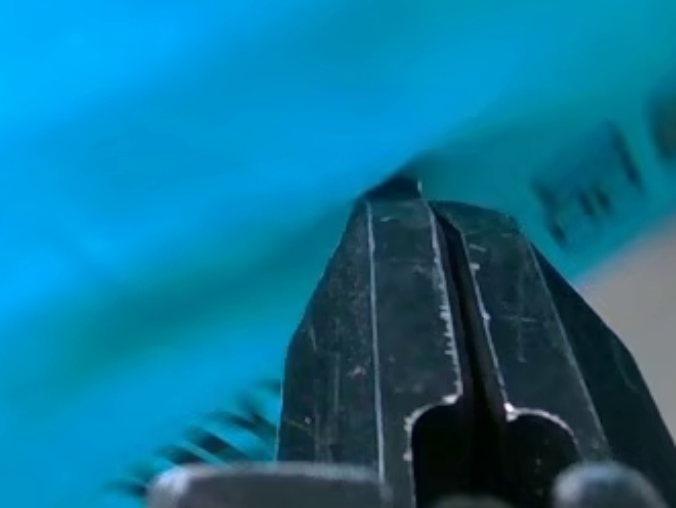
The distance between the lens and the spot at pixel [513, 318] is 6.9 cm.
Looking through the camera, the spot at pixel [332, 68] is about 8.0 cm away.
From where the picture was taken, the spot at pixel [431, 332] is about 6.7 cm away.
The spot at pixel [441, 175] lies at roughly 9.6 cm from the camera.
From where the picture was taken, the spot at pixel [144, 115] is about 7.7 cm away.
The range from the camera to the spot at pixel [212, 273] is 9.2 cm.
Relative to the camera, the spot at pixel [218, 13] sits at a depth of 7.3 cm.
